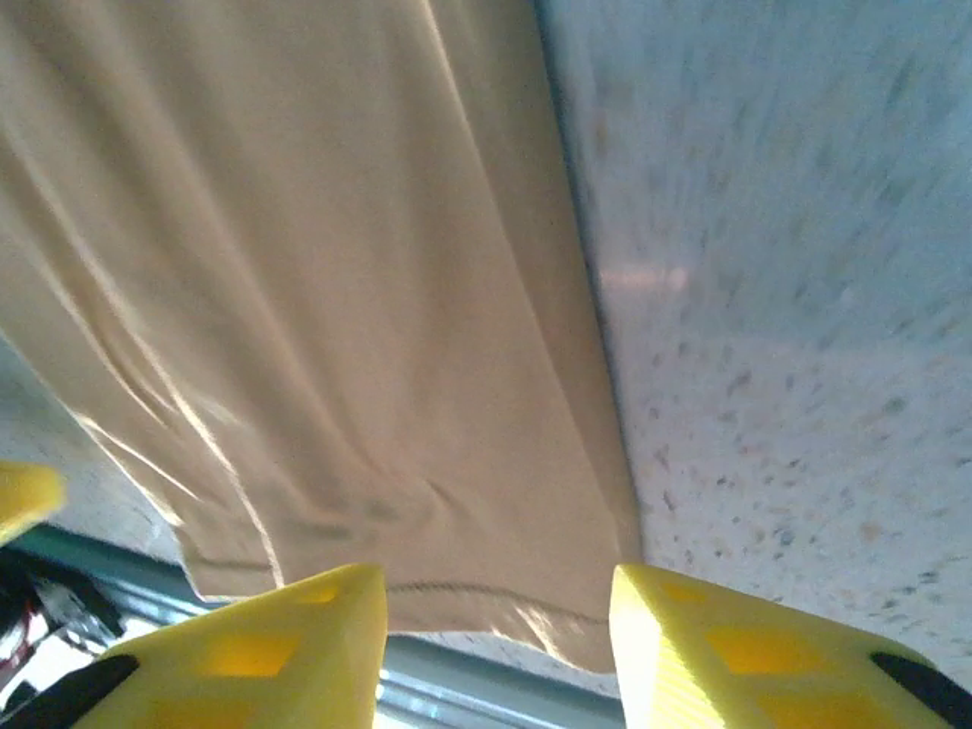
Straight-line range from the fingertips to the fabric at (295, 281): 0.088 m.
